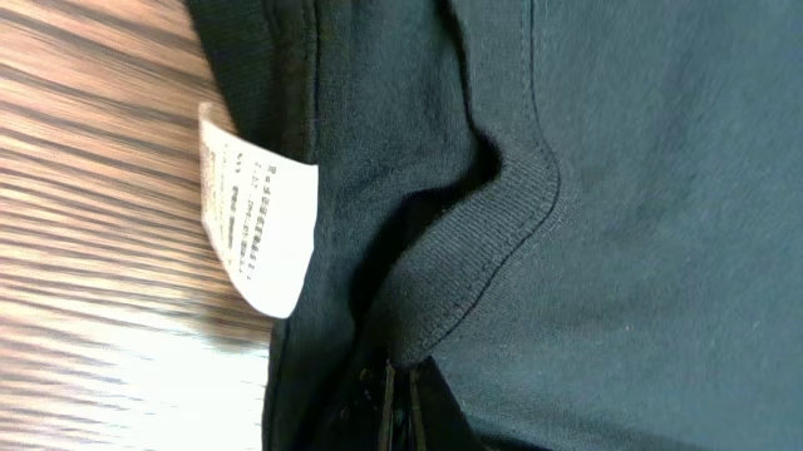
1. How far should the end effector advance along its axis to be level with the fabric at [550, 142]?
4.3 cm.
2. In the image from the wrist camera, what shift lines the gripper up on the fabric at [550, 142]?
Right 4.2 cm / up 4.3 cm.
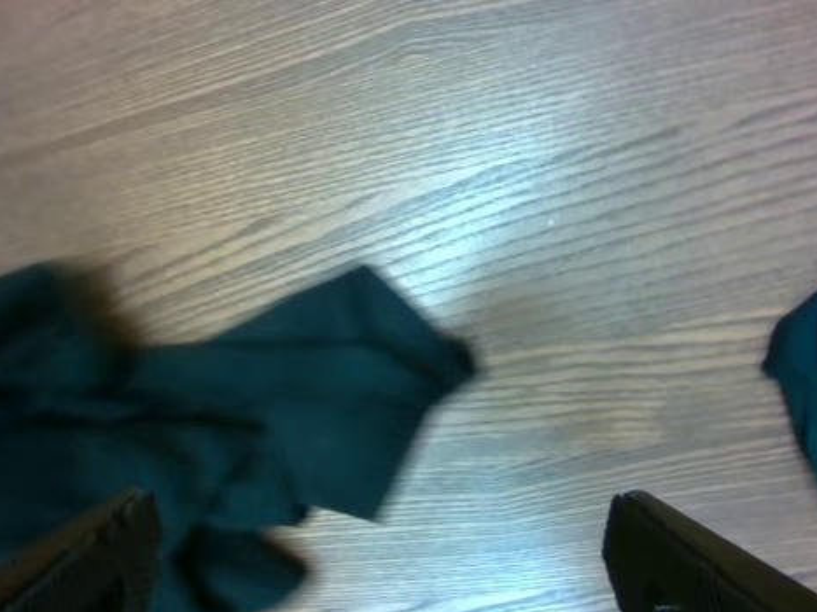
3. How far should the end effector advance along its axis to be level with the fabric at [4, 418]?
27.0 cm.
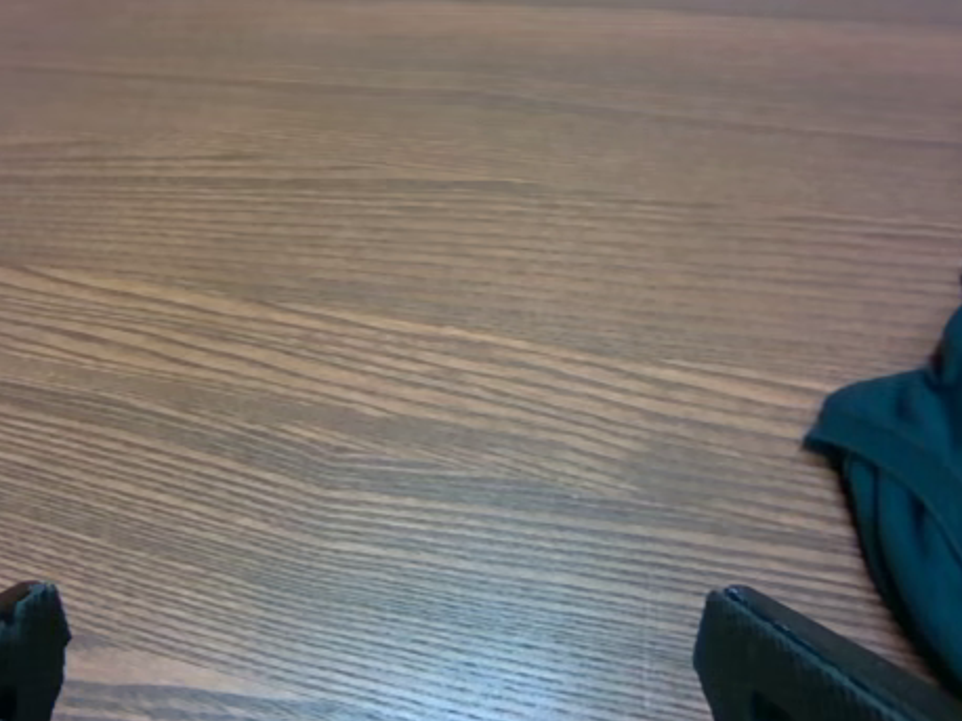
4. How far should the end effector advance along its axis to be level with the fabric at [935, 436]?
12.7 cm.
